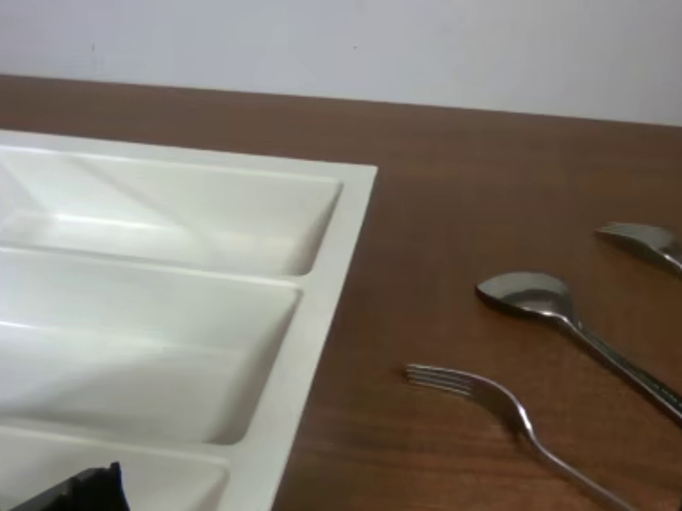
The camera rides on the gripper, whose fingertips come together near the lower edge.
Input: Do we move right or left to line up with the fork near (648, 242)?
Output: Right.
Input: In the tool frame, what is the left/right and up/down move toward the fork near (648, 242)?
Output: Right: 17.2 cm and down: 6.6 cm.
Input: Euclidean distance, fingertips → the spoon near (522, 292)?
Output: 27.5 cm.
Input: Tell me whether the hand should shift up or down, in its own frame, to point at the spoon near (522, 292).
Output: Down.
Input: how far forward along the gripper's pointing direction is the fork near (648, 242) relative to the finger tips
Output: 30.6 cm.
